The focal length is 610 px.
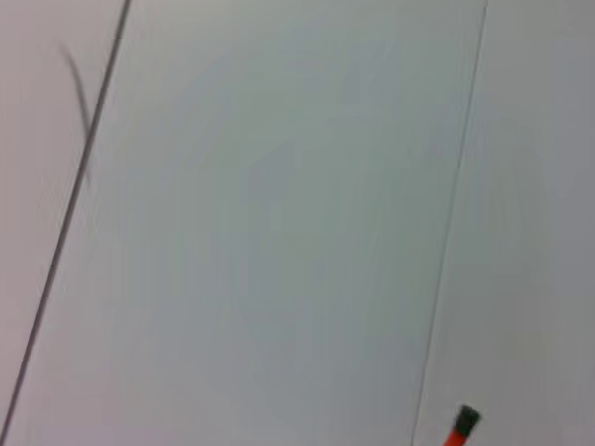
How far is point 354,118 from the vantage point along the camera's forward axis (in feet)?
1.50

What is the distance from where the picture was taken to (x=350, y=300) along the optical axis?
0.45 m

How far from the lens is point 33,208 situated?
1.167 ft

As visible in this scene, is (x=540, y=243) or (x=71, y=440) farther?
(x=540, y=243)

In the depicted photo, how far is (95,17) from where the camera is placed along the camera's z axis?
379mm

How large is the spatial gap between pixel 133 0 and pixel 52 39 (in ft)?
0.20

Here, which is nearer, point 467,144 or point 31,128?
point 31,128

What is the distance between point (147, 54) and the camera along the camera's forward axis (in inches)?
15.78

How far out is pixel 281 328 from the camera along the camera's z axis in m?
0.42

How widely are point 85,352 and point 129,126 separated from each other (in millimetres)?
143

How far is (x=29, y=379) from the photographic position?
1.156ft

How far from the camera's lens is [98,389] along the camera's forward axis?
36.8 centimetres

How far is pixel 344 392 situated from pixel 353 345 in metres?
0.03

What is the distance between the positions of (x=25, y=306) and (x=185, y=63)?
0.18 m

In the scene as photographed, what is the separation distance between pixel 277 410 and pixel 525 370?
0.736 ft

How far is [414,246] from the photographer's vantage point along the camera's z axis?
0.47 metres

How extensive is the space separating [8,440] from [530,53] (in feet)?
1.60

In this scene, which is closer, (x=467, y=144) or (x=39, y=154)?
(x=39, y=154)

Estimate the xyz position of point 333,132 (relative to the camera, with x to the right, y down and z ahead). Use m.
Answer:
(0.027, -0.067, 0.449)

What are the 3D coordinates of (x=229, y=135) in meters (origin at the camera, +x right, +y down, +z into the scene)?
(-0.047, -0.060, 0.418)

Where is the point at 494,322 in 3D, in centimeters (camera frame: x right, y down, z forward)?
(16.0, 8.1, 50.4)
